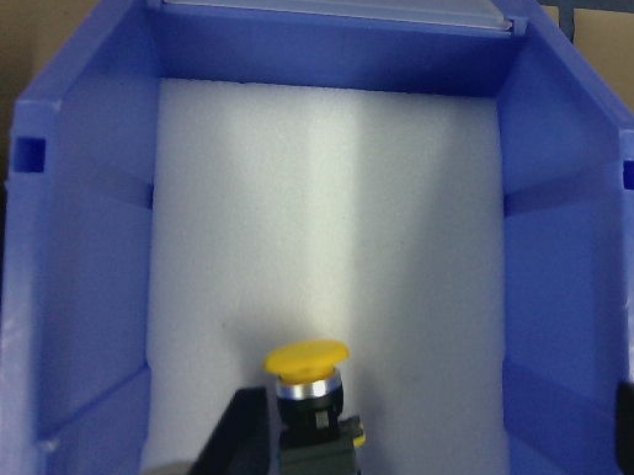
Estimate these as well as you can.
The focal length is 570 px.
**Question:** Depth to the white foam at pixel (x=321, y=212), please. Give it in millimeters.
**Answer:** Approximately 288 millimeters.

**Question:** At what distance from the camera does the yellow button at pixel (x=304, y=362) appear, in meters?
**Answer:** It's roughly 0.249 meters from the lens.

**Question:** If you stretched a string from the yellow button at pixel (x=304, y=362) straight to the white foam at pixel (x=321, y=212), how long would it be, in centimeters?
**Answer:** I get 7.5 centimeters.

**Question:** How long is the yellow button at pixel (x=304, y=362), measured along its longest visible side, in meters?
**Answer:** around 0.037 meters

